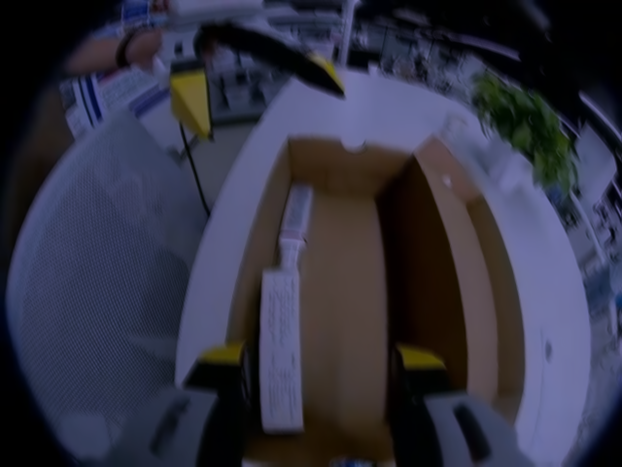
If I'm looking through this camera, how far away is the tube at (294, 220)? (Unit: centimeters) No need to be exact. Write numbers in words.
twenty-two centimetres

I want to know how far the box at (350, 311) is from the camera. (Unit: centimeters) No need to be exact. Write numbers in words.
twenty centimetres

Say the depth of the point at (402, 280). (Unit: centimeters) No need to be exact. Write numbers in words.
twenty-one centimetres

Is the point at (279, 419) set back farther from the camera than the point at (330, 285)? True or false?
false

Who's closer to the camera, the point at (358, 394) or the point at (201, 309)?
the point at (358, 394)

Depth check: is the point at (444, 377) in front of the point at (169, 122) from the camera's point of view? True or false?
true

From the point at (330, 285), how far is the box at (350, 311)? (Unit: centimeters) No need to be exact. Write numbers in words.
three centimetres

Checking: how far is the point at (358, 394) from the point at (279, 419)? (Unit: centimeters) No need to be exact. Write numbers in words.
nine centimetres

